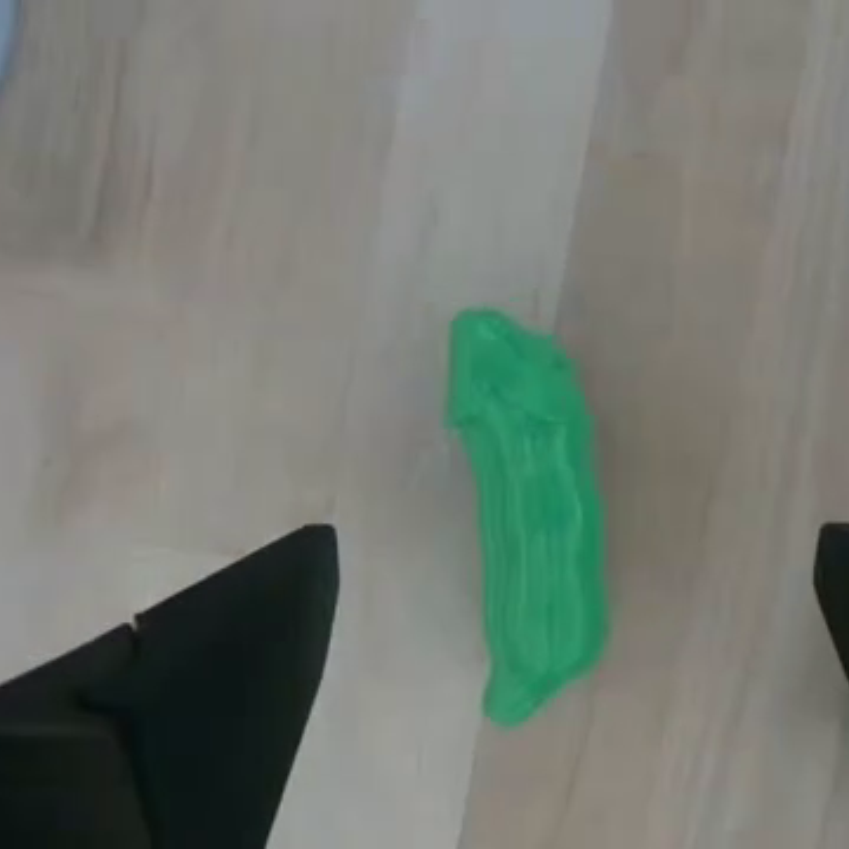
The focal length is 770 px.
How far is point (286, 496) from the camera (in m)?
0.191
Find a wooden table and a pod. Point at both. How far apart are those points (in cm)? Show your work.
Wooden table: pixel (180, 354), depth ≈ 18.7 cm
Pod: pixel (529, 512), depth ≈ 18.0 cm
Gap across the image ≈ 9.4 cm
Depth gap = 18.7 - 18.0 = 0.7 cm
Total distance = √(gap across the image² + depth gap²) = √(9.4² + 0.7²) = 9.4 cm
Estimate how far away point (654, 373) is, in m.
0.189
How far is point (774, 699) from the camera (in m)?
0.196
